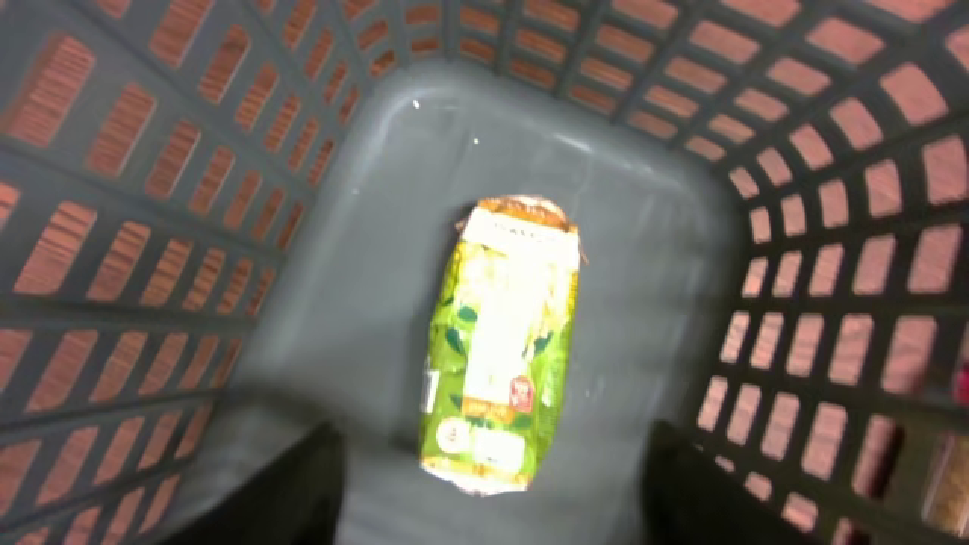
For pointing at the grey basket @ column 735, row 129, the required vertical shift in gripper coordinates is up.
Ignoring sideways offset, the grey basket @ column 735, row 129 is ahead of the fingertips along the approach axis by 17.6 cm.
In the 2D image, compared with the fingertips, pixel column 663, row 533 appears lower.
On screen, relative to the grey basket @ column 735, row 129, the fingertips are lower.
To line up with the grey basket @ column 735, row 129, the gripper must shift right.
